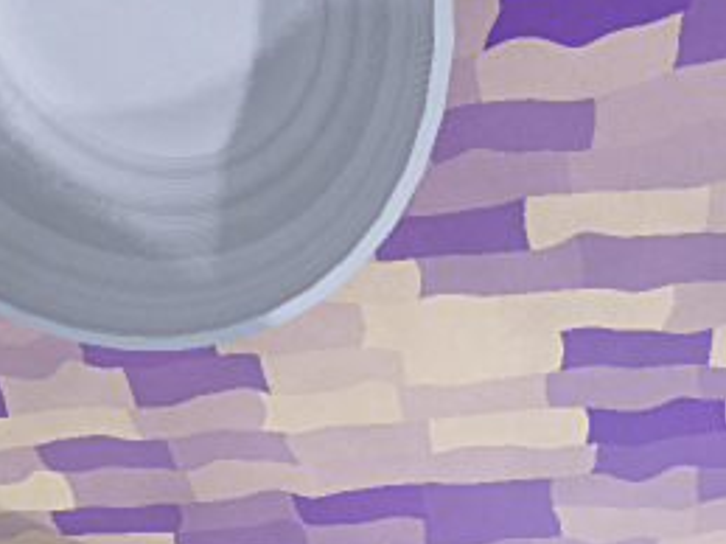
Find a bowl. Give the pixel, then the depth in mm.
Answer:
(88, 12), 190 mm

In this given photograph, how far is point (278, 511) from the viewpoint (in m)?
0.243

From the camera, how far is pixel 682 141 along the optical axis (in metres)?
0.186

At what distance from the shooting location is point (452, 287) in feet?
0.680

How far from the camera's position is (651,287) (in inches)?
7.87

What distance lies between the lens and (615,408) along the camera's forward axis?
0.214m

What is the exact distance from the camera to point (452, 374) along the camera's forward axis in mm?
217

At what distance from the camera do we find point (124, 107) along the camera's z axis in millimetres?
197

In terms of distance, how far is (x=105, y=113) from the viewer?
0.198 metres
